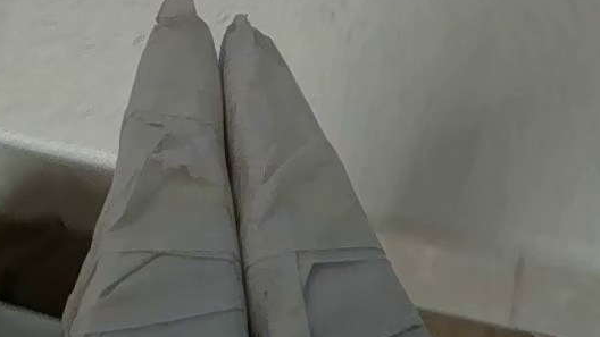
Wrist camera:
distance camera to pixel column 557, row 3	37 centimetres
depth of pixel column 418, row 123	35 centimetres
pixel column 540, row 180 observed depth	35 centimetres
